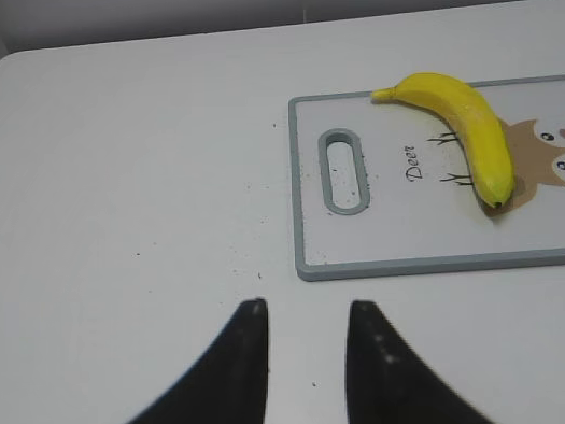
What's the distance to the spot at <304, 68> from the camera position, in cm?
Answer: It's about 59.6 centimeters away.
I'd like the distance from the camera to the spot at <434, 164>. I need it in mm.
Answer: It's about 470 millimeters away.
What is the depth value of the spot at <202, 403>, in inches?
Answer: It's about 3.1 inches away.
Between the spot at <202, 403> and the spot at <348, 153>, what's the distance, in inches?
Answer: Close to 17.1 inches.
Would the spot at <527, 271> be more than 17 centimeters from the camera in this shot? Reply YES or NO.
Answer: YES.
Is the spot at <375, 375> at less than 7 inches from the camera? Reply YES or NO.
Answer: YES.
